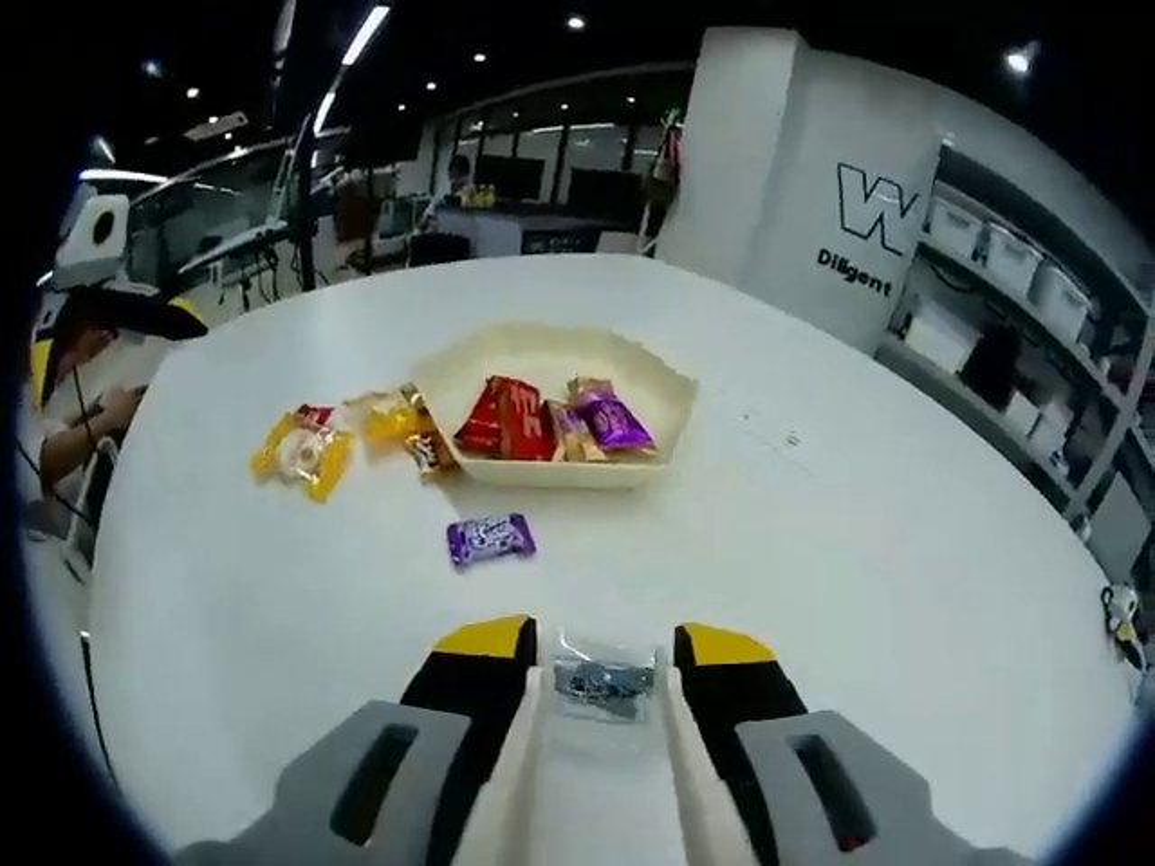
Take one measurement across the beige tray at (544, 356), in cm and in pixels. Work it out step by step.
Real size ≈ 20.1 cm
Edge pixels: (428, 405), (692, 405)
Size in the image = 692 - 428 = 264 px
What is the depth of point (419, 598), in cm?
15.9
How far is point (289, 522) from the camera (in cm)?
16.9
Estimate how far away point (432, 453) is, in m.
0.225
